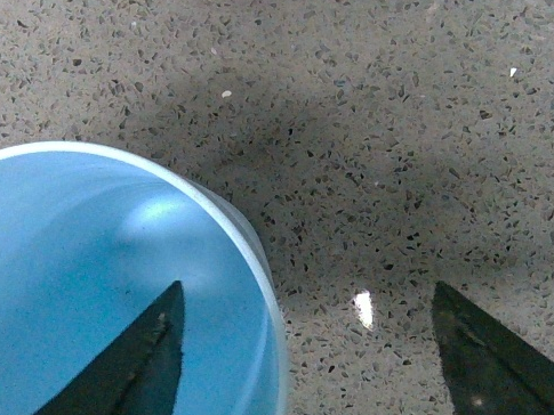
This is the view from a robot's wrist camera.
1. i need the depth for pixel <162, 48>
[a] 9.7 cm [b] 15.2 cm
[b] 15.2 cm
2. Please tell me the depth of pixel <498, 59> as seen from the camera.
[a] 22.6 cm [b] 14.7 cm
[b] 14.7 cm
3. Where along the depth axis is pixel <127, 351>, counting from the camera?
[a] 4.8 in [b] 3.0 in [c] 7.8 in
[b] 3.0 in
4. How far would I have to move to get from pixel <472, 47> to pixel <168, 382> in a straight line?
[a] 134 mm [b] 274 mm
[a] 134 mm
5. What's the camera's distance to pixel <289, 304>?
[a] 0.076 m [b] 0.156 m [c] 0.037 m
[b] 0.156 m
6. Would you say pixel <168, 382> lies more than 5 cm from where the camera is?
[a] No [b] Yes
[b] Yes
